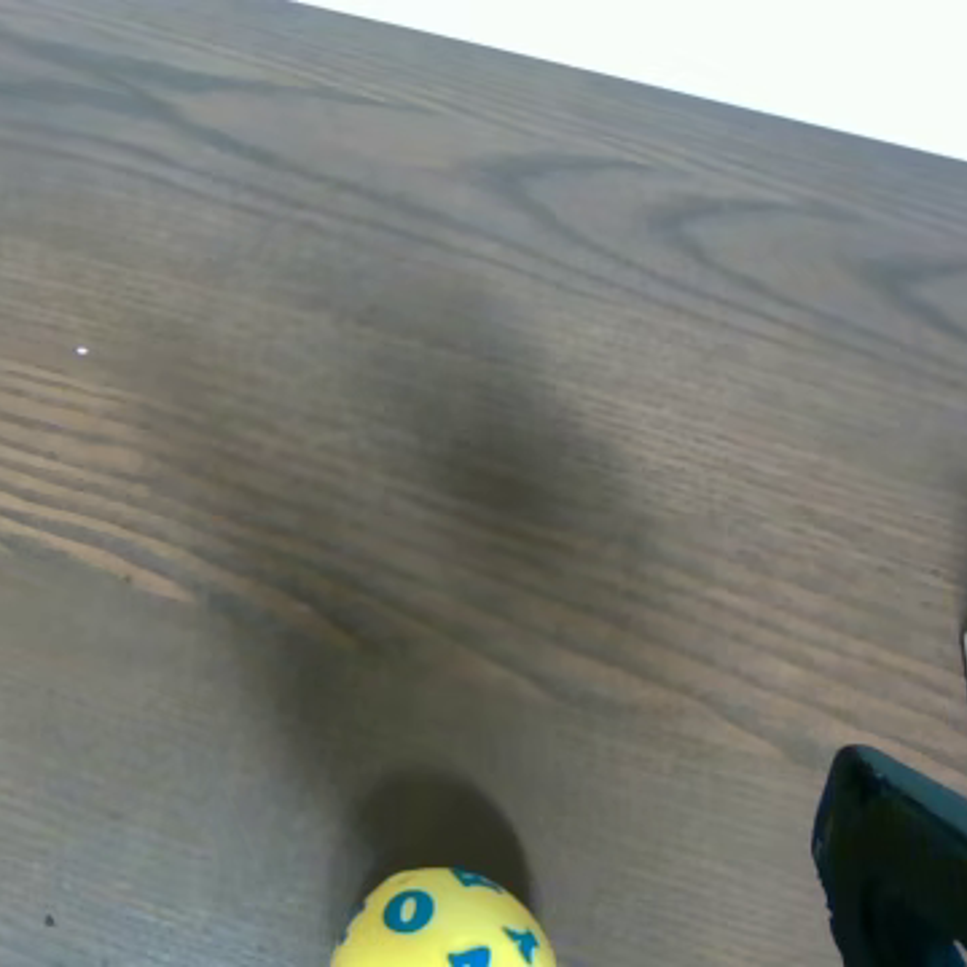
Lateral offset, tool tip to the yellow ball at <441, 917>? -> 1.3 cm right
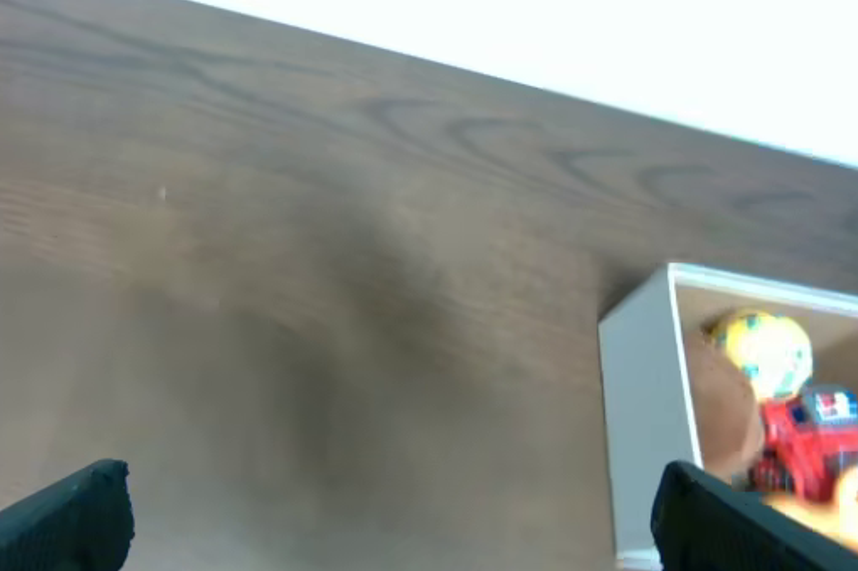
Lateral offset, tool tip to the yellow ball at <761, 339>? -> 26.7 cm right
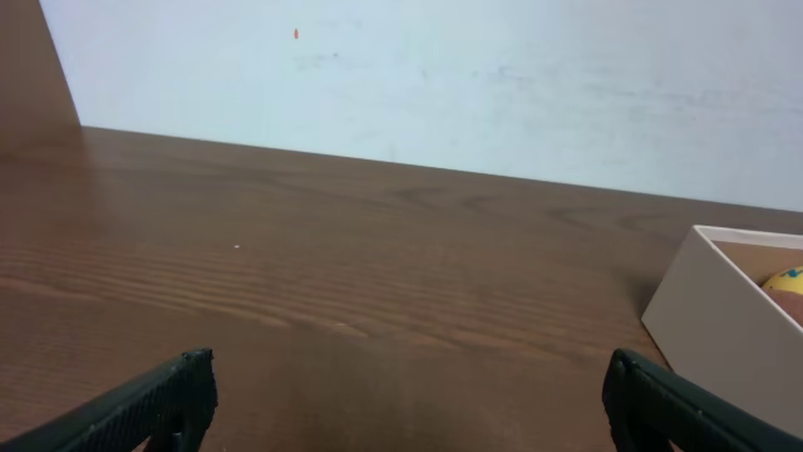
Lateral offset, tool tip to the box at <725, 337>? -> 21.4 cm right
